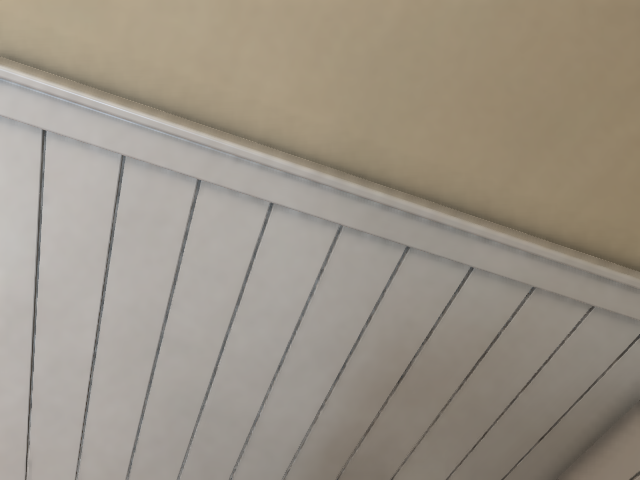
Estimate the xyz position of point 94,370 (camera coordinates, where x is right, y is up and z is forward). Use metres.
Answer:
(-0.325, -0.188, 0.740)

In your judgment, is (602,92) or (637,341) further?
(637,341)

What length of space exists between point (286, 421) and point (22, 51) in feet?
1.940

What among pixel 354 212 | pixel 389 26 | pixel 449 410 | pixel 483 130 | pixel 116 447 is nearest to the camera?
pixel 389 26

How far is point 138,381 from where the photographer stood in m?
0.748

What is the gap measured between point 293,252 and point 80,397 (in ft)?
1.404

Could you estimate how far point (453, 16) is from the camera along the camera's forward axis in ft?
1.543

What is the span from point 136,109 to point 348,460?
2.072 feet

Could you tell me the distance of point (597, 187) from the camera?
1.829 feet

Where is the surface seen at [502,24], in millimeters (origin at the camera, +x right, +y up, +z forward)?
(168, 198, 472)

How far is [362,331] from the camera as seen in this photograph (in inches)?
26.88

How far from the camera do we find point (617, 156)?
21.15 inches

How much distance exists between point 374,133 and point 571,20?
20.5 cm

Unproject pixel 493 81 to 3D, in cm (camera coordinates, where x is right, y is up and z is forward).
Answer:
(16.9, 15.4, 50.1)

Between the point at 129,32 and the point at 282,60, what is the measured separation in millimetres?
147

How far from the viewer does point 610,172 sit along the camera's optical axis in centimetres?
54.7

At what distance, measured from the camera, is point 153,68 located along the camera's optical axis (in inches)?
19.96

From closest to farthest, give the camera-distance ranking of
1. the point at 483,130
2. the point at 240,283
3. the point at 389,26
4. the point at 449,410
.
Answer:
1. the point at 389,26
2. the point at 483,130
3. the point at 240,283
4. the point at 449,410

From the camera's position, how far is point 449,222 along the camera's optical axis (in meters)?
0.561

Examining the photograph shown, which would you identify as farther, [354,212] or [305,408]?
[305,408]

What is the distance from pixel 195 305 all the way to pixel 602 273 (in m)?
0.493

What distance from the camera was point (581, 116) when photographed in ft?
1.692

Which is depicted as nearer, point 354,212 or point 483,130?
point 483,130
